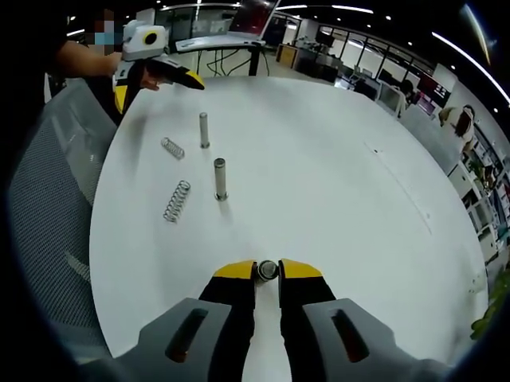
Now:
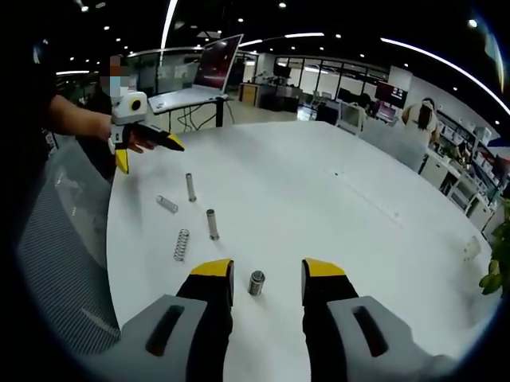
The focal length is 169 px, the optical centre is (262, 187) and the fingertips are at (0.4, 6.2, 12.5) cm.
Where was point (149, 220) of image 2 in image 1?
[148, 164]
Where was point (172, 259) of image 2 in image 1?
[162, 217]
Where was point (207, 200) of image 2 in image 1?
[221, 148]
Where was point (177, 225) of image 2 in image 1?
[178, 174]
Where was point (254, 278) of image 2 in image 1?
[262, 273]
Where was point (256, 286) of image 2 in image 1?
[264, 281]
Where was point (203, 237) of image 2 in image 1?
[207, 195]
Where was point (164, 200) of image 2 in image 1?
[170, 143]
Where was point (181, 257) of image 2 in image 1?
[174, 216]
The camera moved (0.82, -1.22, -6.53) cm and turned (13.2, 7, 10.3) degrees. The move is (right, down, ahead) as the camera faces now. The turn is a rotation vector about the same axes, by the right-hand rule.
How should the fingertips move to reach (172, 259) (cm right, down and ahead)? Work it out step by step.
Match in image 1: (162, 217)
Lens distortion: too large to triangulate
Depth by eye ≈ 20.8 cm
Right of the camera ≈ -13.2 cm
Down from the camera ≈ 10.5 cm
From the fingertips = (right, down, depth) - fingertips = (-13.2, 10.5, 20.8) - (0.4, 6.2, 12.5) = (-13.6, 4.3, 8.3) cm
Would closing now pinch that exact spot? no
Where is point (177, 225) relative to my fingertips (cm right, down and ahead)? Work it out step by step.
Match in image 1: (178, 174)
Lens distortion: too large to triangulate
Depth by eye ≈ 25.9 cm
Right of the camera ≈ -14.6 cm
Down from the camera ≈ 6.5 cm
From the fingertips = (right, down, depth) - fingertips = (-14.6, 6.5, 25.9) - (0.4, 6.2, 12.5) = (-15.0, 0.3, 13.4) cm
Would closing now pinch that exact spot? no
